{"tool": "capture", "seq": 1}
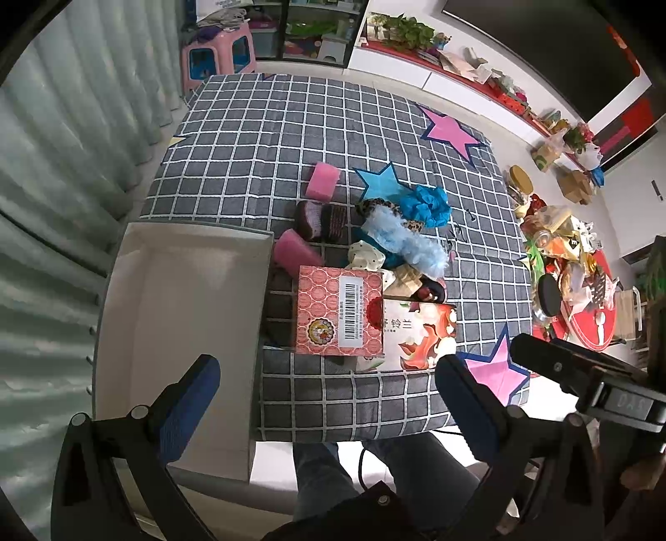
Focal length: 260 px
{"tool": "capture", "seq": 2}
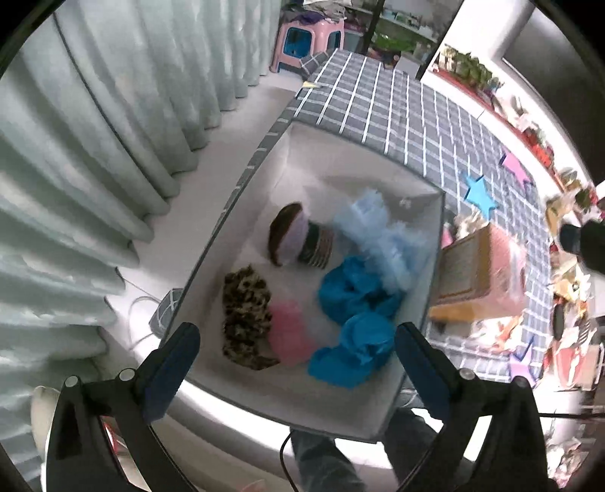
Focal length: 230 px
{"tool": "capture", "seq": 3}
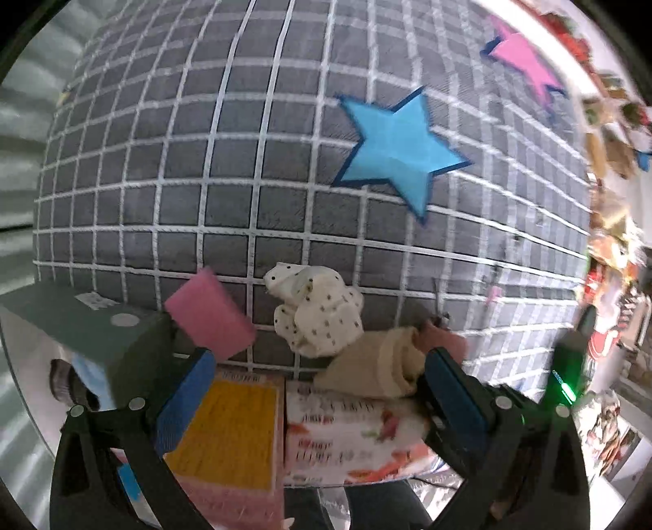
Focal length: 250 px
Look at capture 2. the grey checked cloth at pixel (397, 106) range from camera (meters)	0.393
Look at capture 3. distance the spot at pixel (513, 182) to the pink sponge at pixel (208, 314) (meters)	0.313
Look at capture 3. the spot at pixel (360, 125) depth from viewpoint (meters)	0.172
